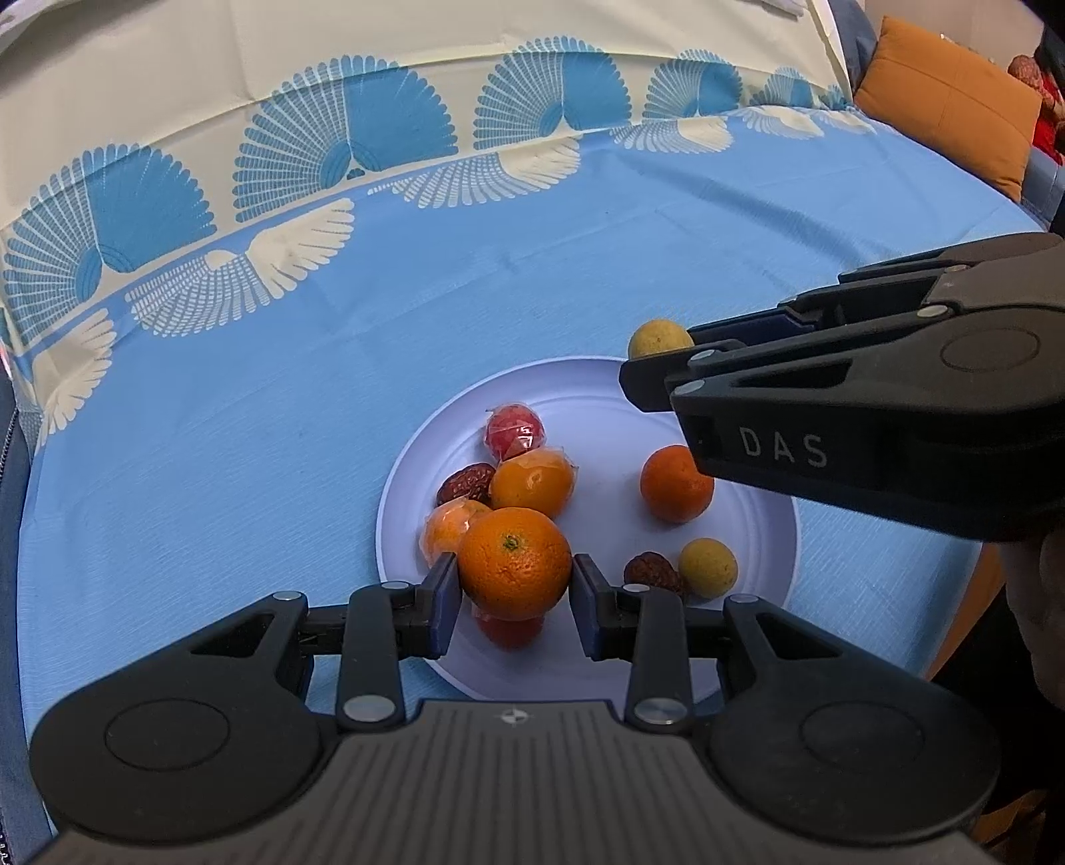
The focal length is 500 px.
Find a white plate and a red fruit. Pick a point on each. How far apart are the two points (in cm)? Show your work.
White plate: pixel (766, 533), depth: about 21.8 cm
Red fruit: pixel (514, 431), depth: about 25.4 cm
Offset in the image plane: about 13.2 cm
Depth offset = 25.4 - 21.8 = 3.6 cm
Total distance = sqrt(offset in the image plane^2 + depth offset^2) = sqrt(13.2^2 + 3.6^2) = 13.7 cm
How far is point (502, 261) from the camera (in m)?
0.40
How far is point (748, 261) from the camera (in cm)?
38.6
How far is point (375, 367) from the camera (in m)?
0.33
